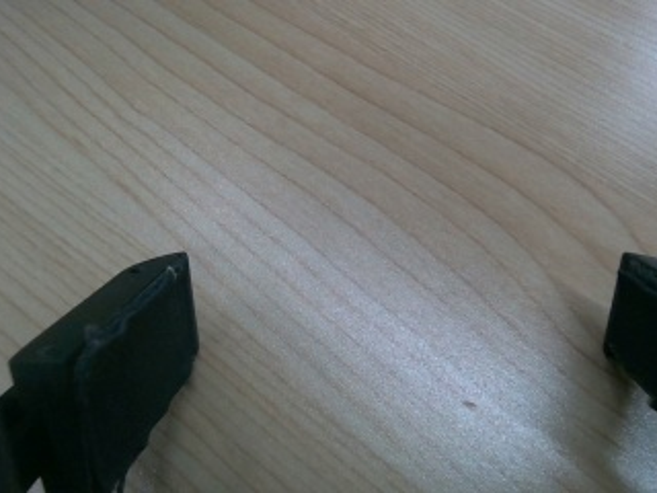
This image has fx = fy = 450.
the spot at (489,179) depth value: 0.116 meters
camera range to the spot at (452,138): 0.123 meters
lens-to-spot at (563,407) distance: 0.089 meters
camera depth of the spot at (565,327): 0.097 meters
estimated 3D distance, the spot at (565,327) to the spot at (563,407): 0.018 meters
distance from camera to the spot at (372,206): 0.115 meters
